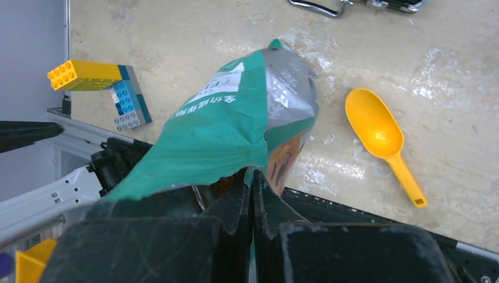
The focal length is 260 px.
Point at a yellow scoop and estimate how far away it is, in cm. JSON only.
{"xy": [371, 119], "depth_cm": 39.7}
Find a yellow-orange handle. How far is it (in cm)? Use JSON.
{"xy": [415, 193], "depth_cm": 41.2}
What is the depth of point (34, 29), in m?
0.561
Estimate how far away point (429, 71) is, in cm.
39.4
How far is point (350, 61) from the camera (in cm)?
42.3
